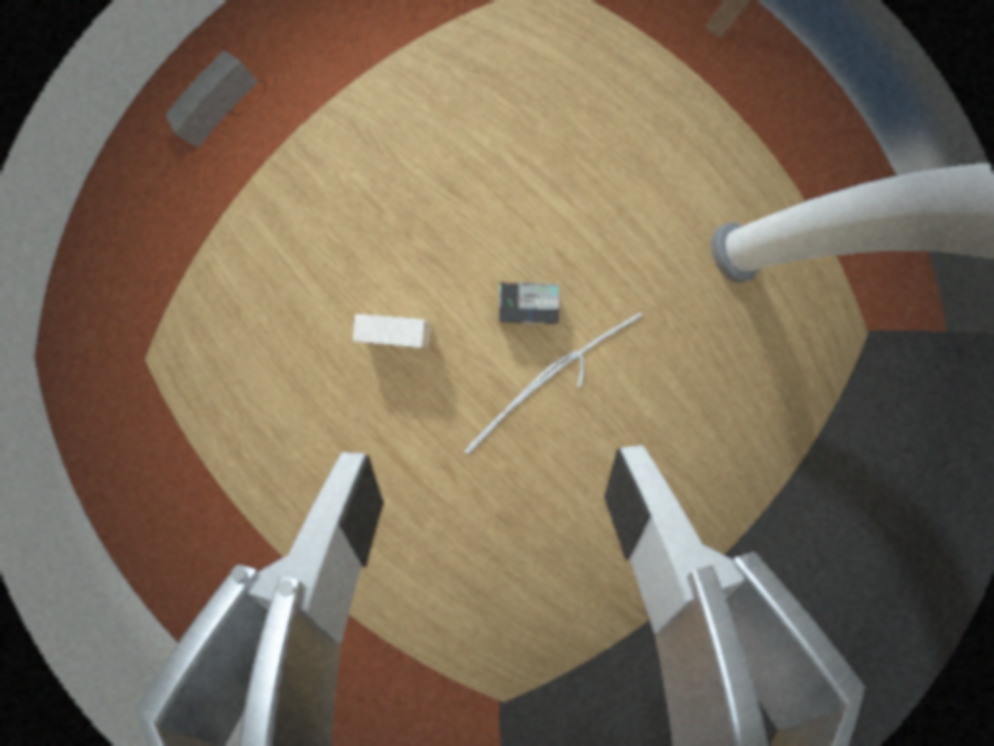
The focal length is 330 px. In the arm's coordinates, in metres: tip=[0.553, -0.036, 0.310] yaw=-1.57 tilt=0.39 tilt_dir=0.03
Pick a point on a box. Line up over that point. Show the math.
Box: pixel (529, 304)
Spot straight below the gripper: (493, 382)
Offset right in the picture ≈ 0.042 m
Offset up in the picture ≈ 0.090 m
Picture right, in the arm's axes = (cos(yaw), sin(yaw)) = (cos(-1.57), sin(-1.57)) = (0.001, -1.000)
Picture up, in the arm's axes = (-sin(yaw), cos(yaw)) = (1.000, 0.001)
Move = offset right × picture right + offset up × picture up = 0.042 × (0.001, -1.000) + 0.090 × (1.000, 0.001) = (0.090, -0.042) m
New position = tip + move = (0.553, -0.036) + (0.090, -0.042) = (0.643, -0.078) m
Length of the move = √(0.090² + (-0.042)²) = 0.099 m
Lined up before moving (within 0.02 m)? 0.099 ≥ 0.02, so no
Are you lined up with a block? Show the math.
Block: pixel (393, 331)
Spot straight below the gripper: (493, 382)
Offset right in the picture ≈ -0.108 m
Offset up in the picture ≈ 0.063 m
Picture right, in the arm's axes = (cos(yaw), sin(yaw)) = (cos(-1.57), sin(-1.57)) = (0.001, -1.000)
Picture up, in the arm's axes = (-sin(yaw), cos(yaw)) = (1.000, 0.001)
Move = offset right × picture right + offset up × picture up = -0.108 × (0.001, -1.000) + 0.063 × (1.000, 0.001) = (0.063, 0.108) m
New position = tip + move = (0.553, -0.036) + (0.063, 0.108) = (0.616, 0.072) m
Length of the move = √(0.063² + 0.108²) = 0.125 m
Lined up (within 0.02 m)? 0.125 ≥ 0.02, so no
